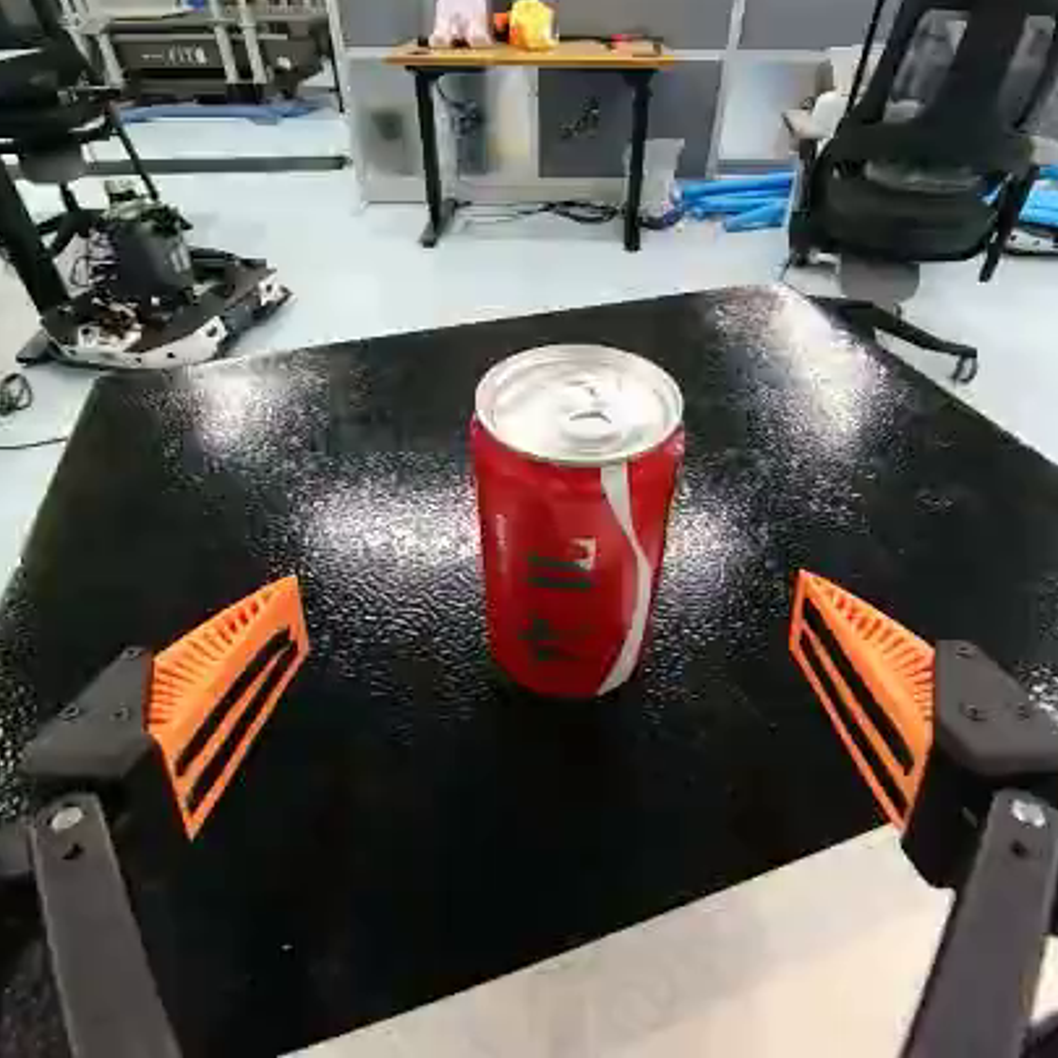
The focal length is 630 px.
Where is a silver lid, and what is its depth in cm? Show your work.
Location: (560, 403)
Endpoints: (476, 404), (680, 404)
Size in the image = 680 - 476 = 204 px
Actual size ≈ 5.3 cm
Distance from the camera = focal length * actual size / size in the image = 630 * 5.3 / 204 = 16.4 cm
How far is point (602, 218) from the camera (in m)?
2.86
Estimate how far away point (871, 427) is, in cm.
32.9
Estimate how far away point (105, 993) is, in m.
0.08
